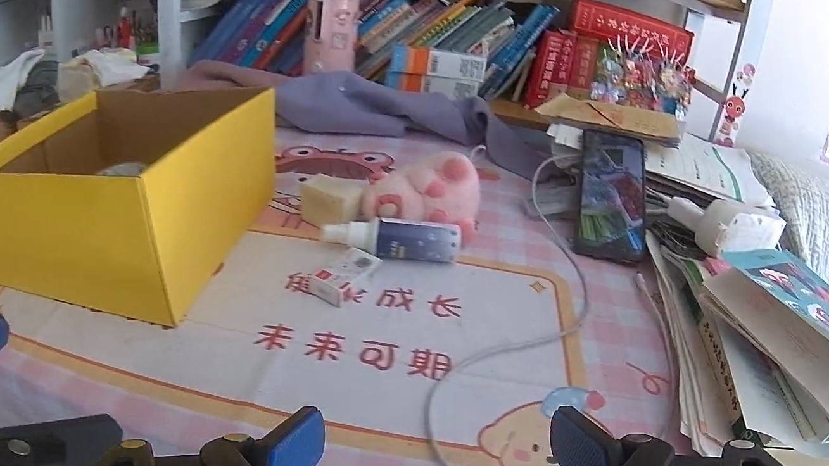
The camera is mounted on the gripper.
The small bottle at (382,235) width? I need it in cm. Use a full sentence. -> For the small bottle at (382,235), the width is 3.2 cm.
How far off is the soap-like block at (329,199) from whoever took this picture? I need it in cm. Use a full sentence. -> Seen from the camera, the soap-like block at (329,199) lies at a depth of 40.3 cm.
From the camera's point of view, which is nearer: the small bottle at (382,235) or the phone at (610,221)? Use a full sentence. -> Between the small bottle at (382,235) and the phone at (610,221), the one more in the foreground is the small bottle.
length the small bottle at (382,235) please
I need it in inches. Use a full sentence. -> Lengthwise, the small bottle at (382,235) comes in at around 4.6 in.
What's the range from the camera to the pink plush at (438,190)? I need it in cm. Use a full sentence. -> Relative to the camera, the pink plush at (438,190) sits at a depth of 40.2 cm.
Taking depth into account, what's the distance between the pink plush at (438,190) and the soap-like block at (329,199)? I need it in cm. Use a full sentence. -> The vector from the pink plush at (438,190) to the soap-like block at (329,199) has a length of 9.6 cm.
